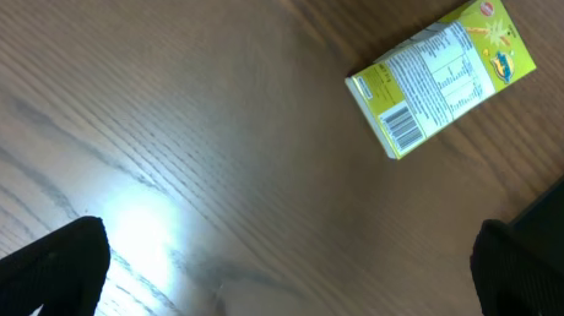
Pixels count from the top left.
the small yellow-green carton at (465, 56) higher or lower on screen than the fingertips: Higher
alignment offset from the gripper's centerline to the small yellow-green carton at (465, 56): Right 0.147 m and down 0.040 m
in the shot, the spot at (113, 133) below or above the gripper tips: Above
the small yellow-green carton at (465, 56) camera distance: 0.327 m
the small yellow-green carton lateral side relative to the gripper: Right
